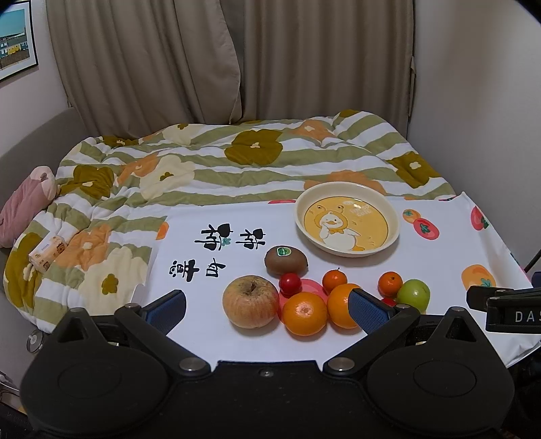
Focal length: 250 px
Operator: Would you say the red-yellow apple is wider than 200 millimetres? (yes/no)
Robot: no
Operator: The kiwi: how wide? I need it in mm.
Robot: 43
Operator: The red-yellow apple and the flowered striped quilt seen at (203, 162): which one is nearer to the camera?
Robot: red-yellow apple
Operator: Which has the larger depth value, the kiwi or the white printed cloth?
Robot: kiwi
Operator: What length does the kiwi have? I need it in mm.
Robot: 65
